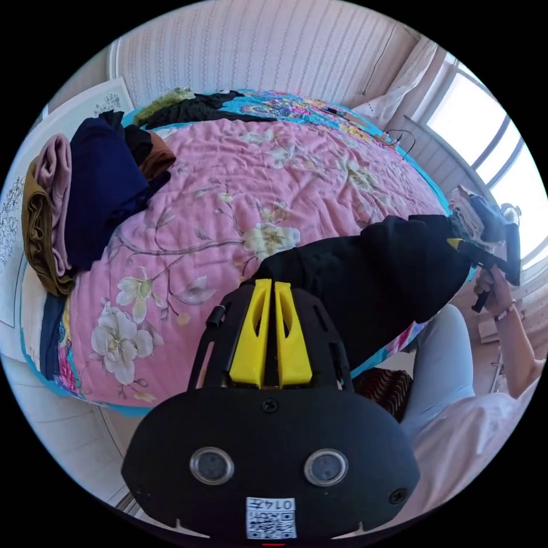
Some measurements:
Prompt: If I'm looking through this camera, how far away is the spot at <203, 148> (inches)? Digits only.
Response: 14.0

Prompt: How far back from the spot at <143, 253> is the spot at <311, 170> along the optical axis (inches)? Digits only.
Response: 6.9

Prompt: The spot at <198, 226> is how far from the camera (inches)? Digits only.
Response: 10.4

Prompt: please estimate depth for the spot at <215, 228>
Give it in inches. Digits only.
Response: 10.6

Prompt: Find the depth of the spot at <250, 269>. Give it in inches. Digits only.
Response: 10.2

